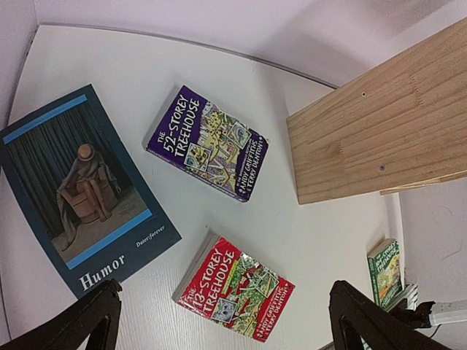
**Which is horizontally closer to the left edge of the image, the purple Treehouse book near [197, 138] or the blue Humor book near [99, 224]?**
the blue Humor book

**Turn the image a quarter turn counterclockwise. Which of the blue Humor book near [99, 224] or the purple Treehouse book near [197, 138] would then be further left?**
the purple Treehouse book

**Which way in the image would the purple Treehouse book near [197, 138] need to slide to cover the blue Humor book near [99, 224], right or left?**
left

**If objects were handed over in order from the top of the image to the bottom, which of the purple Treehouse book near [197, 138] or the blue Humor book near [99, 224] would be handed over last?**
the blue Humor book

